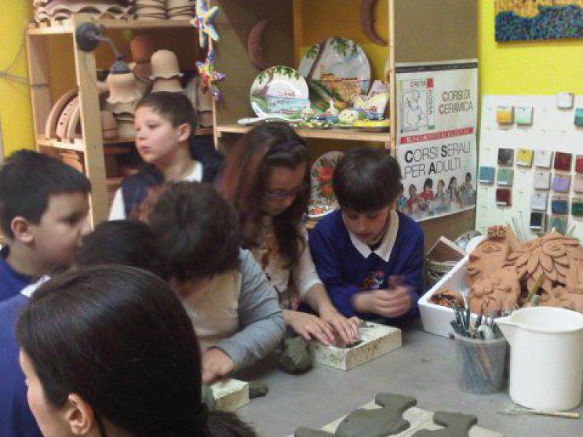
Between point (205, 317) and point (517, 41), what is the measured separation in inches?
42.8

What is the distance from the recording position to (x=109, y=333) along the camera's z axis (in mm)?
632

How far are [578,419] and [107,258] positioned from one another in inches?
29.6

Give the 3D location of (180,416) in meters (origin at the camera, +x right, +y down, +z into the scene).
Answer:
(-0.10, 0.18, 0.67)

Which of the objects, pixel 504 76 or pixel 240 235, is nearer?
pixel 240 235

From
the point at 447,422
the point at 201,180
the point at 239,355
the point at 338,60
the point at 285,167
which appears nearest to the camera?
the point at 447,422

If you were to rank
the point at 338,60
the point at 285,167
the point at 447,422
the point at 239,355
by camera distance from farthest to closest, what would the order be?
the point at 338,60
the point at 285,167
the point at 239,355
the point at 447,422

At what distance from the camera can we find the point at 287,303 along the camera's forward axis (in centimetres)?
160

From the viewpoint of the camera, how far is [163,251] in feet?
3.49

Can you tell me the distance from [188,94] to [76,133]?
1.28 ft

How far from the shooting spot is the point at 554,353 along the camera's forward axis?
3.73ft

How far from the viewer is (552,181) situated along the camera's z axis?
177 centimetres

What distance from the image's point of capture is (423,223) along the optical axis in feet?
6.03

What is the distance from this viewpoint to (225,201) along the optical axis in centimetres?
120

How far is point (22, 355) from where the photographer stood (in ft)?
2.32

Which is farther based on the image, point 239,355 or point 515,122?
point 515,122

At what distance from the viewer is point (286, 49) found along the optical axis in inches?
90.5

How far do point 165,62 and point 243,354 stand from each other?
4.37ft

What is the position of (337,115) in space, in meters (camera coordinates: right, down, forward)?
(0.13, -0.29, 2.02)

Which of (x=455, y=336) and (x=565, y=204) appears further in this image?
(x=565, y=204)

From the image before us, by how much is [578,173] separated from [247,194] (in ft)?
2.66

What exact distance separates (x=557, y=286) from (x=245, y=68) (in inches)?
46.5

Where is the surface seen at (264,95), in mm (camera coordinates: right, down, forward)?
(-82, -370, 2168)
